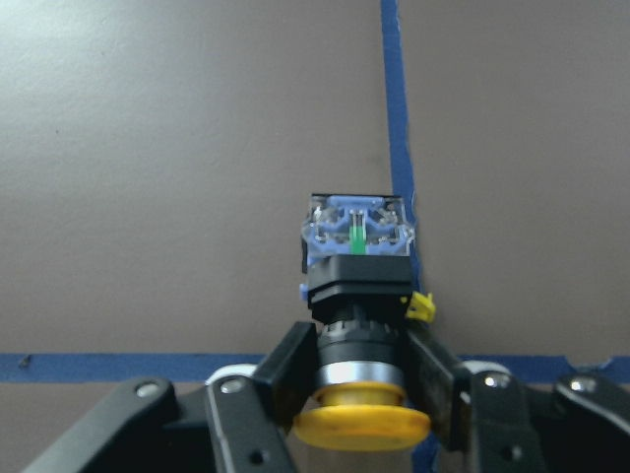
(1) Estimate, in the real 3D scene, the distance from the point at (92, 431) to the point at (277, 170). (in m) No need to be exact.
Solution: 0.13m
(2) Estimate, in the real 3D scene, the distance from the point at (80, 454) to the point at (277, 262). (in m) No need to be exact.
Solution: 0.11m
(3) Estimate, in the real 3D scene, the distance from the point at (107, 359) to the point at (530, 115). (in m) No need to be exact.
Solution: 0.21m
(4) For this image, is the point at (277, 170) less than 0.5m away from the camera?
Solution: Yes
